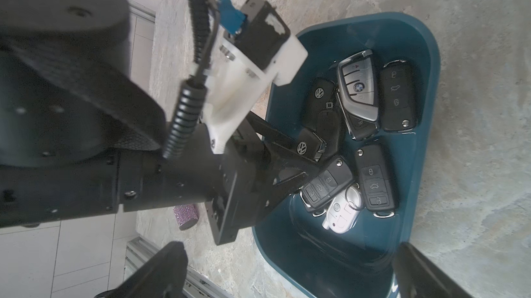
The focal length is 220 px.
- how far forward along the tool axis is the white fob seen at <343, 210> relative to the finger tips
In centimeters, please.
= 12.0
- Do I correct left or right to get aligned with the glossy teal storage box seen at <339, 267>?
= right
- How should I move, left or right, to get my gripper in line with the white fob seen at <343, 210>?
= right
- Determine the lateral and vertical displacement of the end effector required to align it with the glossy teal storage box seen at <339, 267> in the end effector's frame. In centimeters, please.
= right: 5.6, then down: 15.0
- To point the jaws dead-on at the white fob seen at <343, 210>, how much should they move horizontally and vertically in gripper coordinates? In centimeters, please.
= right: 6.2, then down: 10.2
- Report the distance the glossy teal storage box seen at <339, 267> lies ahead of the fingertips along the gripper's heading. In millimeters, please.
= 88
